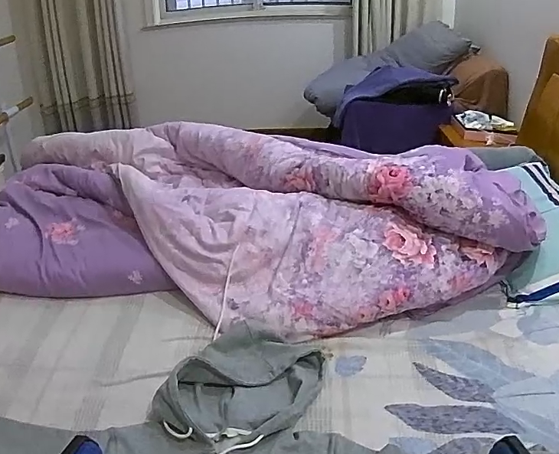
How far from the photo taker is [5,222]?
1.302 metres

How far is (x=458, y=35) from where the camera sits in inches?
102.60

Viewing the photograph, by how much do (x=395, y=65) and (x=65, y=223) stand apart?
2114 mm

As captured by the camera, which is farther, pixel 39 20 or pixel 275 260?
pixel 39 20

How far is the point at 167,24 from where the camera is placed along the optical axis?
317.6 centimetres

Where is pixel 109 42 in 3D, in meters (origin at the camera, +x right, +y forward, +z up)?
(-1.212, 3.090, 1.376)

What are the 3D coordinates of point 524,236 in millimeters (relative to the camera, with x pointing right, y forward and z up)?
(568, 994, -6)

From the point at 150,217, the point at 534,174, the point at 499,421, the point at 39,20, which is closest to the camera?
the point at 499,421

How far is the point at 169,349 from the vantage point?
97.2cm

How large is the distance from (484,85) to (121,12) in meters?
2.455

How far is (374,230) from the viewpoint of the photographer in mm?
1061

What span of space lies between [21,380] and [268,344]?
562 millimetres

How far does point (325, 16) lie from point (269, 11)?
1.301ft

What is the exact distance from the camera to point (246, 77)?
336.6 cm

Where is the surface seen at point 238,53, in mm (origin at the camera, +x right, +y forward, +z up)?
(-300, 3300, 1287)

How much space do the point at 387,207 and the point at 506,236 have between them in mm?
290

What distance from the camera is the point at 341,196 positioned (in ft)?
3.894

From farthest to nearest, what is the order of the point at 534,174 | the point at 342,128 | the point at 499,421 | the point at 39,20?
the point at 39,20 > the point at 342,128 > the point at 534,174 > the point at 499,421

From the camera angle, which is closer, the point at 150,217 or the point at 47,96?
the point at 150,217

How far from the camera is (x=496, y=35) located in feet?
7.683

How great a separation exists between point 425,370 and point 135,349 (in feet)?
2.048

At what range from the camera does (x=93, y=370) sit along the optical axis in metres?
0.920

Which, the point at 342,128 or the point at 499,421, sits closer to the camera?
the point at 499,421
